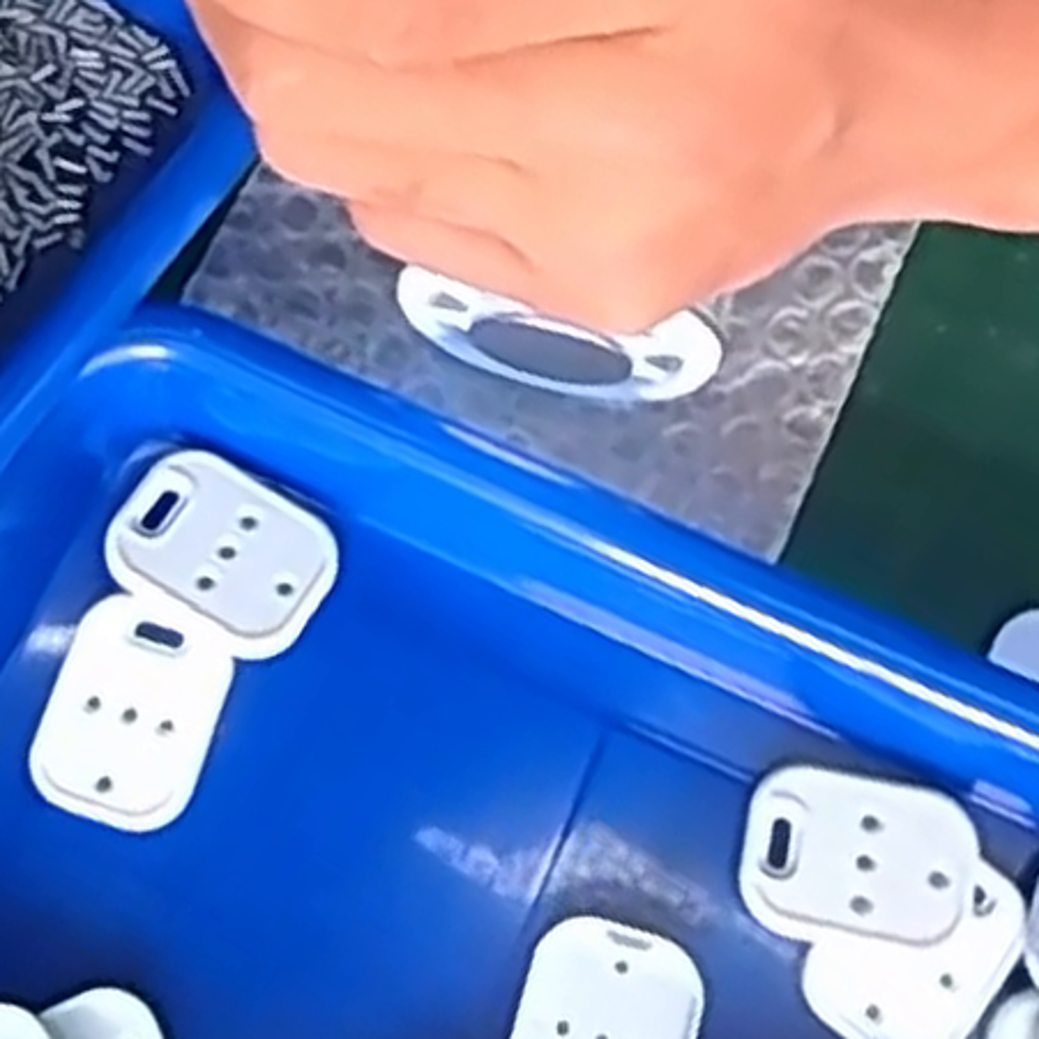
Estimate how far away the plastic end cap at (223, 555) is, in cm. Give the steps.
Opposite edges: (129, 494), (318, 608)
Actual size: about 4.0 cm
Size in the image = sqrt((318 - 129)^2 + (608 - 494)^2) = 221 px
Focal length: about 1650 px
Depth = focal length * actual size / size in the image = 1650 * 4.0 / 221 = 29.9 cm
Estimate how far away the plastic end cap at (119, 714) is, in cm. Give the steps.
Opposite edges: (172, 606), (89, 821)
Actual size: about 4.2 cm
Size in the image = sqrt((172 - 89)^2 + (821 - 606)^2) = 230 px
Depth = focal length * actual size / size in the image = 1650 * 4.2 / 230 = 30.1 cm
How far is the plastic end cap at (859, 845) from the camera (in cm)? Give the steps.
Opposite edges: (739, 857), (982, 857)
Actual size: about 4.3 cm
Size in the image = 982 - 739 = 243 px
Depth = focal length * actual size / size in the image = 1650 * 4.3 / 243 = 29.2 cm
